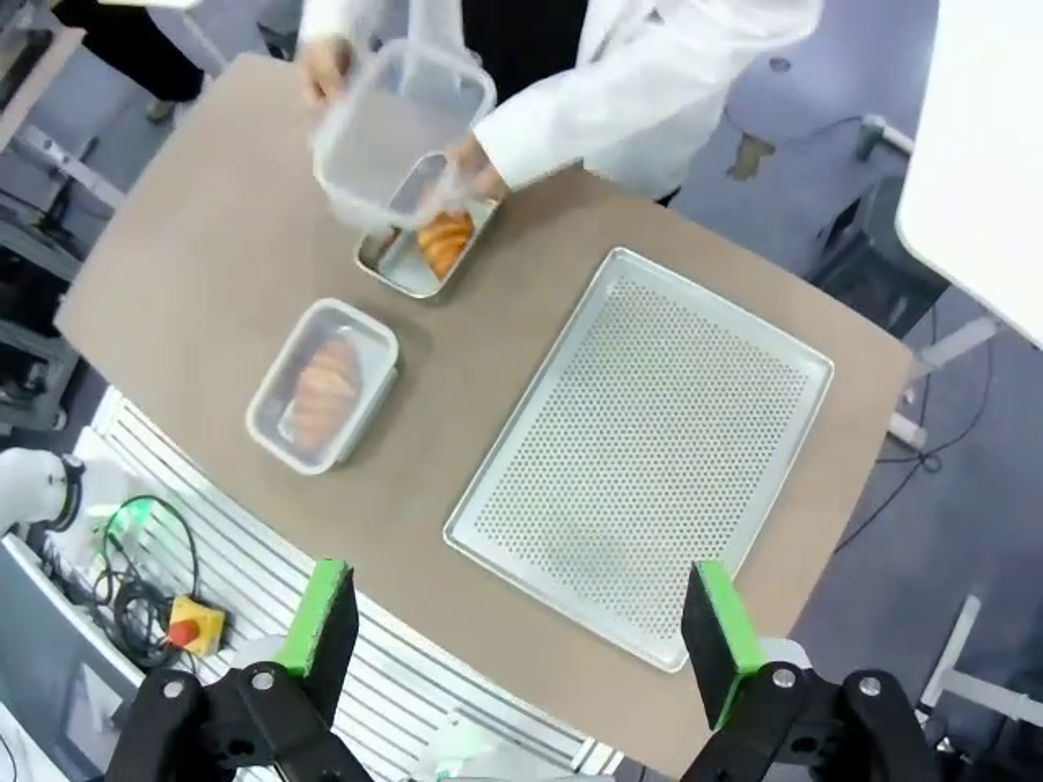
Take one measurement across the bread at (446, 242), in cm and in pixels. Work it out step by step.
Physical size ≈ 7.2 cm
Edges: (425, 259), (471, 223)
Apparent size = √((471 - 425)² + (259 - 223)²) = 58 px
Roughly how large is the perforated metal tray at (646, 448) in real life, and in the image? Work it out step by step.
Physical size ≈ 40.8 cm
Edges: (556, 608), (730, 304)
Apparent size = √((730 - 556)² + (608 - 304)²) = 350 px
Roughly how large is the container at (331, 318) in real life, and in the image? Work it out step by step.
Physical size ≈ 19.4 cm
Edges: (280, 459), (368, 316)
Apparent size = √((368 - 280)² + (459 - 316)²) = 168 px
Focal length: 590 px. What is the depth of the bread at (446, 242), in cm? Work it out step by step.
Distance = focal length · physical size / apparent size = 590 · 7.2 / 58 = 73.2 cm
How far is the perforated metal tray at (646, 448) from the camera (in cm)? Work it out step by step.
Distance = focal length · physical size / apparent size = 590 · 40.8 / 350 = 68.8 cm
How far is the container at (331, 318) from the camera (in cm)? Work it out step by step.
Distance = focal length · physical size / apparent size = 590 · 19.4 / 168 = 68.1 cm
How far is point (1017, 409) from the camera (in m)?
1.420
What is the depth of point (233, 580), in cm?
81.6
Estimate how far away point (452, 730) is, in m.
0.733
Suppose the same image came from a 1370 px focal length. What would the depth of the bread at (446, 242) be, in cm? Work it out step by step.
Distance = focal length · physical size / apparent size = 1370 · 7.2 / 58 = 170.1 cm
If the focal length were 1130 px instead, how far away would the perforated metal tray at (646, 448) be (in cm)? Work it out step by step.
Distance = focal length · physical size / apparent size = 1130 · 40.8 / 350 = 131.7 cm
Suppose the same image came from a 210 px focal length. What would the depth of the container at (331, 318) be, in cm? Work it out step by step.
Distance = focal length · physical size / apparent size = 210 · 19.4 / 168 = 24.2 cm
